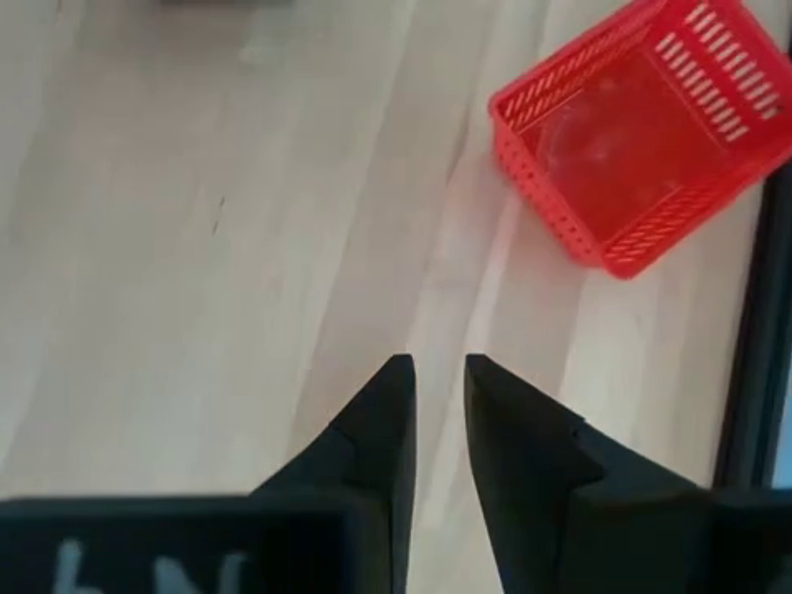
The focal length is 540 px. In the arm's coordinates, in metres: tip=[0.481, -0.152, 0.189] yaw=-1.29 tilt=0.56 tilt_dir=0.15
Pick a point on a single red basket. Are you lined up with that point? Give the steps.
Single red basket: at (657, 134)
Going straight down, the gripper lands at: (385, 392)
Gap right in the picture ≈ 0.165 m
Gap up in the picture ≈ 0.154 m
Picture right, in the arm's axes = (cos(yaw), sin(yaw)) = (cos(-1.29), sin(-1.29)) = (0.277, -0.961)
Picture up, in the arm's axes = (-sin(yaw), cos(yaw)) = (0.961, 0.277)
Move = gap right · picture right + gap up · picture up = 0.165 · (0.277, -0.961) + 0.154 · (0.961, 0.277) = (0.194, -0.116) m
Goal = tip + move = (0.481, -0.152) + (0.194, -0.116) = (0.675, -0.268) m
Distance to move = √(0.194² + (-0.116)²) = 0.226 m
Lined up (within 0.02 m)? 0.226 ≥ 0.02, so no
